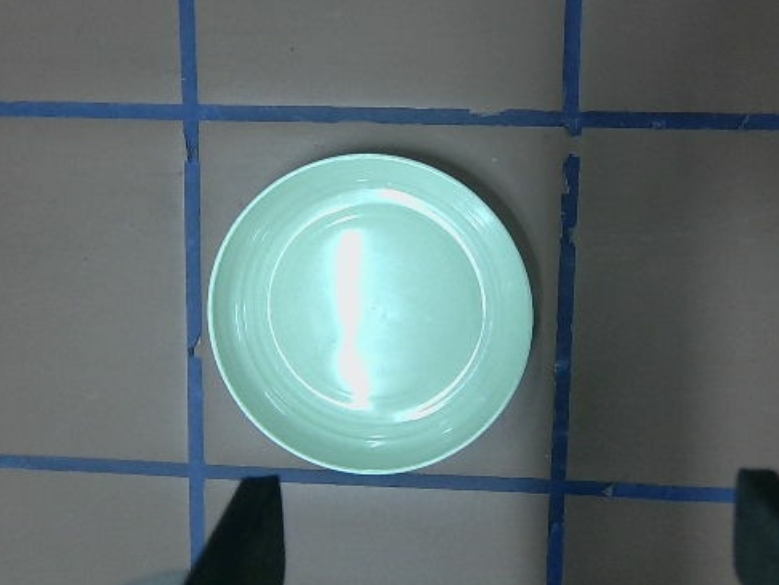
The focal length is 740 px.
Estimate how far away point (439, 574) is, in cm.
50.6
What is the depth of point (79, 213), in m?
0.488
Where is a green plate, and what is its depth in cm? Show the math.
Position in the image: (367, 310)
Opposite edges: (209, 314), (532, 314)
Span in the image = 532 - 209 = 323 px
Real span ≈ 20.7 cm
Depth = focal length * real span / span in the image = 740 * 20.7 / 323 = 47.4 cm
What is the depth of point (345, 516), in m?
0.504
